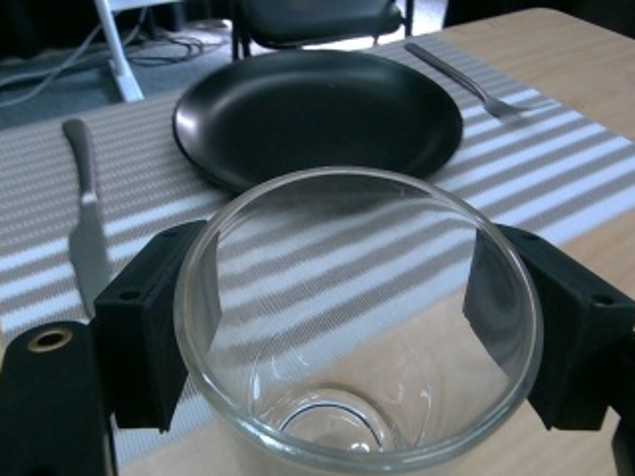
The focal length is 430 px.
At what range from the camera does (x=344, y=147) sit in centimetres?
31.9

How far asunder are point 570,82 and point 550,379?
1.418ft

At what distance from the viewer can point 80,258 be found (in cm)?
24.6

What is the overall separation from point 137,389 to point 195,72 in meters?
1.799

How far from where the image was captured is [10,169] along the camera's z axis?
304 mm

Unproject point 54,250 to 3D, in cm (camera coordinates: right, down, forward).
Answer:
(-15.9, 0.8, 25.2)

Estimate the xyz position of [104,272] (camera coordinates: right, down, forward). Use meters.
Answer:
(-0.121, 0.020, 0.238)

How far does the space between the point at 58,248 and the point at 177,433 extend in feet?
0.467

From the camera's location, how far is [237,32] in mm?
988

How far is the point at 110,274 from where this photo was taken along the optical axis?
0.239 metres

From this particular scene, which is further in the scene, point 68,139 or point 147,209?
point 68,139

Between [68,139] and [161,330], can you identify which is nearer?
[161,330]

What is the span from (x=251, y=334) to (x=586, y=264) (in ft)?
0.738

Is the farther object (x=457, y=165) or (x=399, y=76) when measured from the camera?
(x=399, y=76)

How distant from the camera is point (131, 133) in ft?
1.110

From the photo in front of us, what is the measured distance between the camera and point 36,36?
1.656 m

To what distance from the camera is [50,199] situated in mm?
283

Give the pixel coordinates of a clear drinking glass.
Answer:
[360,328]
